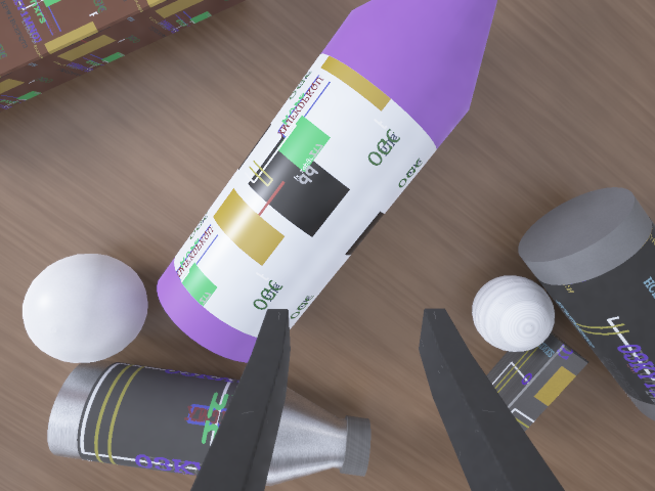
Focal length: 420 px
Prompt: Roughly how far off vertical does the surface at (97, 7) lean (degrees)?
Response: 90

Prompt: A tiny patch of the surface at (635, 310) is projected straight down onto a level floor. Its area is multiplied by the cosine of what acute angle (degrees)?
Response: 18

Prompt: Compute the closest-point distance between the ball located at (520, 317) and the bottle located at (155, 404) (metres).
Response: 0.079

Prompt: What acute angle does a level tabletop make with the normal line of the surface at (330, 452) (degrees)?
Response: 64

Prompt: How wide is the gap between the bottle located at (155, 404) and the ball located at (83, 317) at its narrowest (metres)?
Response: 0.007

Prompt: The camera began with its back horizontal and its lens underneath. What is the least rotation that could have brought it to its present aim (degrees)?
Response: 13

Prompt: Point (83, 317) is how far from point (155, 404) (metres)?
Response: 0.059

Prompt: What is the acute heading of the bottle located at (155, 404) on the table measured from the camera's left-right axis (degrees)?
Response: 9

